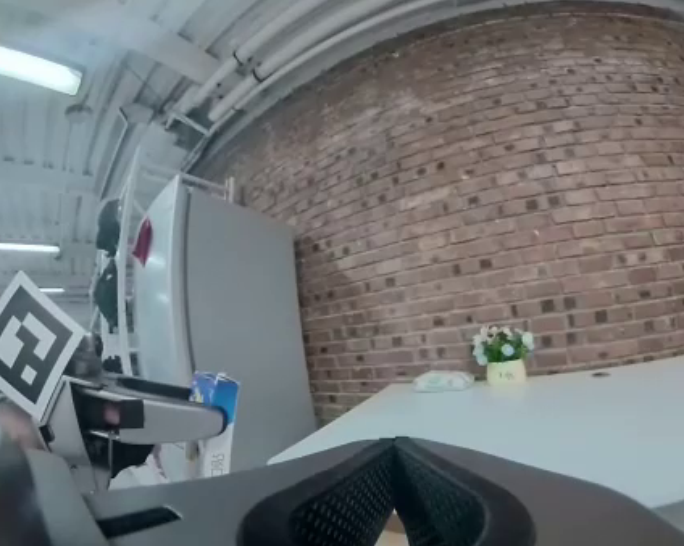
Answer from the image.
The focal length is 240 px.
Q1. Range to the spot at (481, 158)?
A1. About 775 mm.

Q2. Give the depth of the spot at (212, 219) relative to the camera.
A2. About 820 mm.

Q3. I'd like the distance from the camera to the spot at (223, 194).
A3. About 1517 mm.

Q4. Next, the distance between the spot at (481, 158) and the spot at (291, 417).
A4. About 1228 mm.

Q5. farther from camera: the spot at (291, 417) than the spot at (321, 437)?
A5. Yes.

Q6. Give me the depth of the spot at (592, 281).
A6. About 511 mm.

